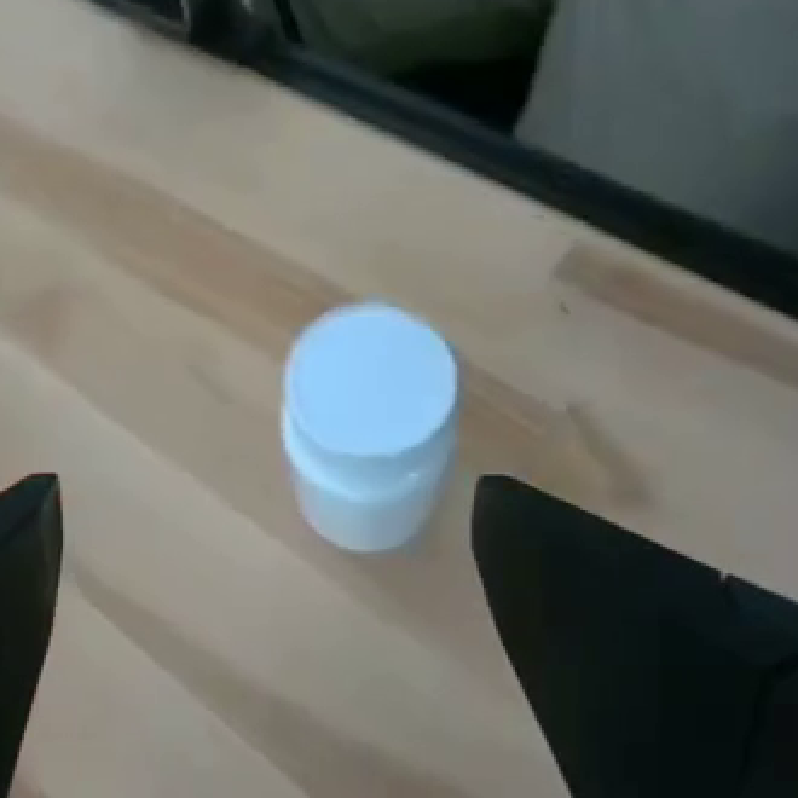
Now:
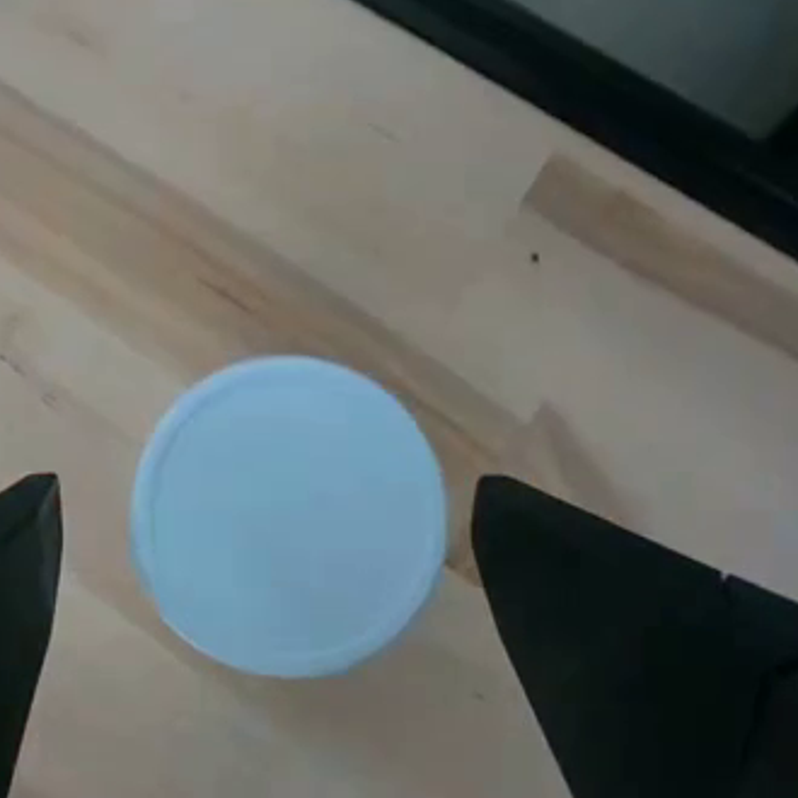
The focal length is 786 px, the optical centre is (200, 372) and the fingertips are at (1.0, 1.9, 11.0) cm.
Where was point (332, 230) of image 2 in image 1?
[416, 291]
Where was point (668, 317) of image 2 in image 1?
[668, 347]
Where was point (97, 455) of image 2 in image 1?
[258, 434]
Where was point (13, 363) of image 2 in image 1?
[202, 378]
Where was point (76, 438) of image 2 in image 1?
[244, 422]
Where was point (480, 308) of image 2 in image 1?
[522, 340]
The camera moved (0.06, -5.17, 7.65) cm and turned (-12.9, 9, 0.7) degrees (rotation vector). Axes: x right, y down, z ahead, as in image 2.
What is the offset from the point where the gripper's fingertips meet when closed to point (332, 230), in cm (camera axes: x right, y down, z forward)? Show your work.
In image 1: (416, 291)
Lens distortion: small
With the camera's turn undone = (416, 291) rotated by (12.9, -9, -0.7) degrees = (292, 108)
Disparity in y = 108 - 230 = -122 px
Pixels from centre = 108 - 372 = -264 px
Depth = (focal length * move down - pixels from centre * move ahead) / disparity = (786 * (-5.17) - (-264) * 7.65) / (-122) = (-4063.62 - (-2019.6)) / (-122) = -2044.02 / (-122) = 16.8 cm
Right of the camera = (x - centre x) * depth / focal length = (332 - 200) * 16.8 / 786 = 2.8 cm
Down from the camera = (y - centre y) * depth / focal length = (230 - 372) * 16.8 / 786 = -3.0 cm
From the fingertips = (right, down, depth) - fingertips = (2.8, -3.0, 16.8) - (1.0, 1.9, 11.0) = (1.8, -4.9, 5.8) cm
Would the fingertips close on that exact spot? no
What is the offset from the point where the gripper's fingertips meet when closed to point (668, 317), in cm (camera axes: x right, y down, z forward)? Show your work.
In image 1: (668, 347)
Lens distortion: small
With the camera's turn undone = (668, 347) rotated by (12.9, -9, -0.7) degrees = (524, 169)
Disparity in y = 169 - 317 = -148 px
Pixels from centre = 169 - 372 = -203 px
Depth = (focal length * move down - pixels from centre * move ahead) / disparity = (786 * (-5.17) - (-203) * 7.65) / (-148) = (-4063.62 - (-1552.95)) / (-148) = -2510.67 / (-148) = 17.0 cm
Right of the camera = (x - centre x) * depth / focal length = (668 - 200) * 17.0 / 786 = 10.1 cm
Down from the camera = (y - centre y) * depth / focal length = (317 - 372) * 17.0 / 786 = -1.2 cm
From the fingertips = (right, down, depth) - fingertips = (10.1, -1.2, 17.0) - (1.0, 1.9, 11.0) = (9.1, -3.1, 6.0) cm
Would the fingertips close on that exact spot? no
